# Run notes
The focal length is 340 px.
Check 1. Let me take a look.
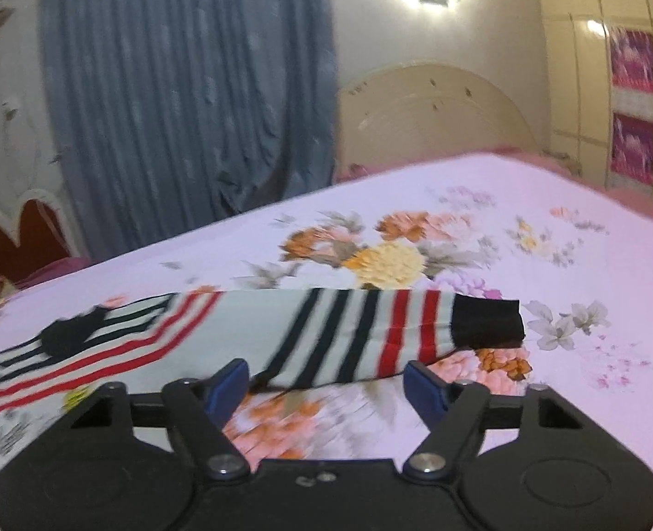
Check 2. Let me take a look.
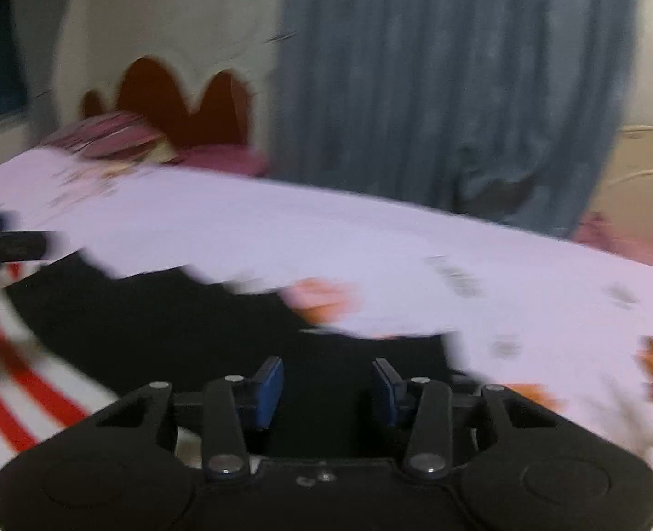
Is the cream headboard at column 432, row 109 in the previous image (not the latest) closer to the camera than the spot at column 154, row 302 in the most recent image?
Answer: Nope
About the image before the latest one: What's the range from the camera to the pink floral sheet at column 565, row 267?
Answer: 38.2 cm
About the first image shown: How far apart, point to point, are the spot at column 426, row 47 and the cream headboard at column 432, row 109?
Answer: 41.1 cm
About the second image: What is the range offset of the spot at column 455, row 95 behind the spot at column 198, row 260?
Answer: 87.4 cm
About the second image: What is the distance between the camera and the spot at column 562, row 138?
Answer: 102.8 cm
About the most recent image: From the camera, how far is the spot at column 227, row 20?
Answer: 132.4 cm
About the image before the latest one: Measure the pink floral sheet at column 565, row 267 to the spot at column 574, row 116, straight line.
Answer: 250.1 cm
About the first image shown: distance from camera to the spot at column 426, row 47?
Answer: 169.8 cm
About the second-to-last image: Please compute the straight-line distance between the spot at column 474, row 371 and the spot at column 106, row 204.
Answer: 180.6 cm
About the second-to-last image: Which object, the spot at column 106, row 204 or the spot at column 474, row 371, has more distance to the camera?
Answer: The spot at column 106, row 204
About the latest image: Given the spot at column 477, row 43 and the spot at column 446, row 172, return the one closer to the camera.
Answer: The spot at column 477, row 43
